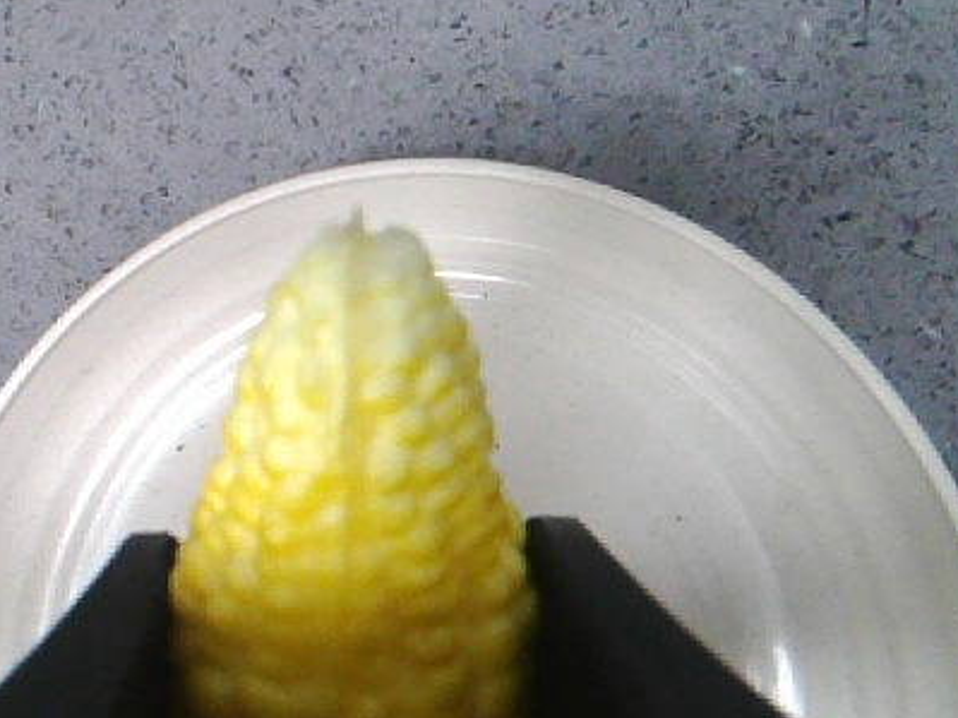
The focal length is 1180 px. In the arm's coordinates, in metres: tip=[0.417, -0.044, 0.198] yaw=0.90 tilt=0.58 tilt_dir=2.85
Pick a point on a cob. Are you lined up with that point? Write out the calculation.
Cob: pixel (354, 596)
Going straight down, the gripper lands at: (347, 616)
Offset right in the picture ~ 0.006 m
Offset up in the picture ~ 0.004 m
Picture right, in the arm's axes = (cos(yaw), sin(yaw)) = (cos(0.90), sin(0.90)) = (0.622, 0.783)
Picture up, in the arm's axes = (-sin(yaw), cos(yaw)) = (-0.783, 0.622)
Move = offset right * picture right + offset up * picture up = 0.006 * (0.622, 0.783) + 0.004 * (-0.783, 0.622) = (0.001, 0.007) m
New position = tip + move = (0.417, -0.044) + (0.001, 0.007) = (0.418, -0.037) m
Length of the move = sqrt(0.001**2 + 0.007**2) = 0.007 m
Lined up (within 0.02 m)? 0.007 < 0.02, so yes
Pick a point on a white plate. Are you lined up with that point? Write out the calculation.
White plate: pixel (683, 407)
Going straight down, the gripper lands at: (347, 616)
Offset right in the picture ~ 0.040 m
Offset up in the picture ~ 0.030 m
Picture right, in the arm's axes = (cos(yaw), sin(yaw)) = (cos(0.90), sin(0.90)) = (0.622, 0.783)
Picture up, in the arm's axes = (-sin(yaw), cos(yaw)) = (-0.783, 0.622)
Move = offset right * picture right + offset up * picture up = 0.040 * (0.622, 0.783) + 0.030 * (-0.783, 0.622) = (0.001, 0.050) m
New position = tip + move = (0.417, -0.044) + (0.001, 0.050) = (0.418, 0.006) m
Length of the move = sqrt(0.001**2 + 0.050**2) = 0.050 m
Lined up (within 0.02 m)? 0.050 >= 0.02, so no
